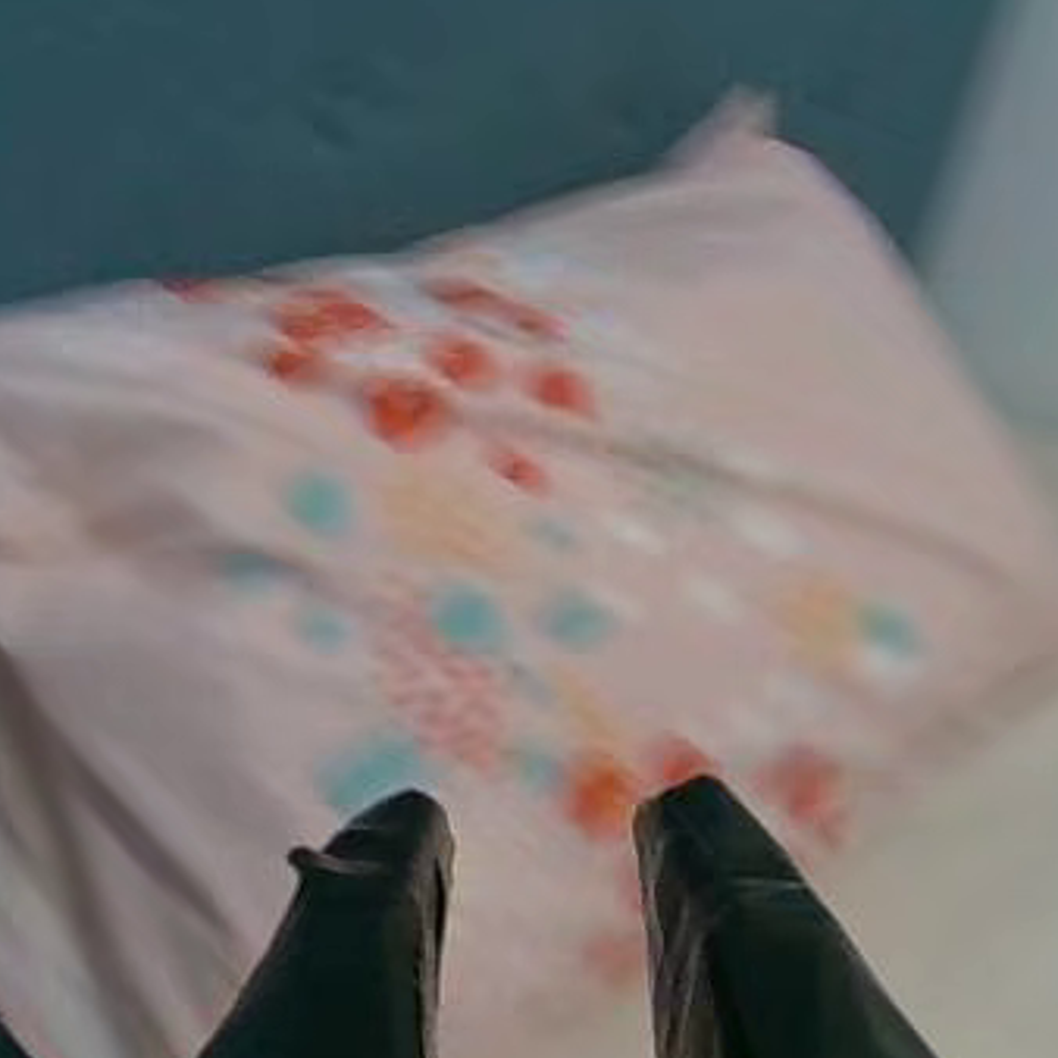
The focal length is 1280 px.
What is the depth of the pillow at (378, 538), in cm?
52.1
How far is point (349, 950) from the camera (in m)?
0.08
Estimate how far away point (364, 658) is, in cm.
45.2
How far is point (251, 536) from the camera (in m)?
0.46
